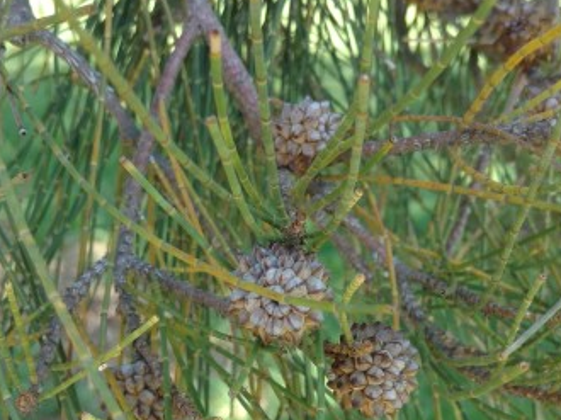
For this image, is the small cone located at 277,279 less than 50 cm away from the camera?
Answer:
Yes
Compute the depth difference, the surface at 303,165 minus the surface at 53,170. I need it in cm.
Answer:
-7.3 cm
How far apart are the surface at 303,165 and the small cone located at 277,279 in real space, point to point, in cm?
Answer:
3.7 cm
